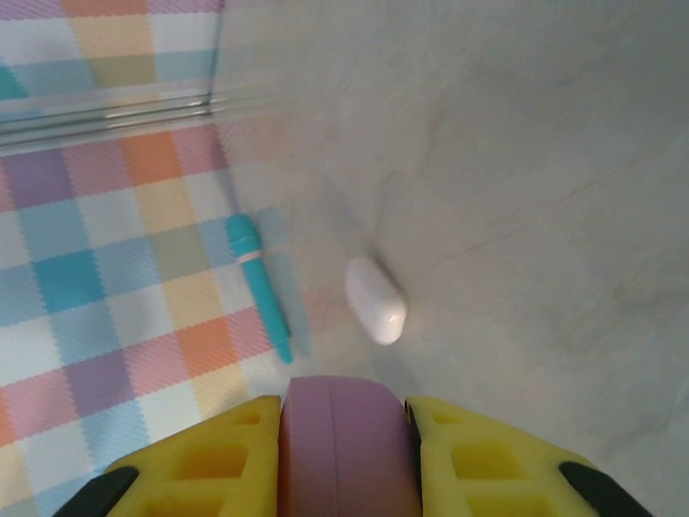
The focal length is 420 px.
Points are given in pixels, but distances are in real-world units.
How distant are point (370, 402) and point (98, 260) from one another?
74.4 cm

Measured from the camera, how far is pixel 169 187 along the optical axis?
755 millimetres

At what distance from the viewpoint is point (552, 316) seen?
0.166m

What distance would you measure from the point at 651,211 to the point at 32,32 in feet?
2.067

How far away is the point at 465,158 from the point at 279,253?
0.396m

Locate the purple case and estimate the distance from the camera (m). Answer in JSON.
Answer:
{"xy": [345, 447], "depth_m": 0.076}

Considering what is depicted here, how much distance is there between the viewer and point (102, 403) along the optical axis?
0.688 m

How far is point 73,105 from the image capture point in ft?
2.202

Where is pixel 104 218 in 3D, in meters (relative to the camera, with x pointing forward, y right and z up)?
(0.714, -0.398, 0.071)

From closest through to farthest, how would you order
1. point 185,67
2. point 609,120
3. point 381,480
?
point 381,480, point 609,120, point 185,67

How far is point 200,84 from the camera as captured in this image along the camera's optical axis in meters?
0.716

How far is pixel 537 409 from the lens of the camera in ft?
0.620

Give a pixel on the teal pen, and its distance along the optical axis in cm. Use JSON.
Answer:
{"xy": [257, 285], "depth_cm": 63.1}

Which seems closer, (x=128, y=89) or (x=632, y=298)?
(x=632, y=298)

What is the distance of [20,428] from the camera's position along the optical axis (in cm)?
64.8

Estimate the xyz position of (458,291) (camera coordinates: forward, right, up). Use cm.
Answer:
(21.9, 6.1, -1.6)

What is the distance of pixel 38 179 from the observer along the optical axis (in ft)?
2.250

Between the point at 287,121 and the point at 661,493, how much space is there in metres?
0.354

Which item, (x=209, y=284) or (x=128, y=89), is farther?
(x=209, y=284)
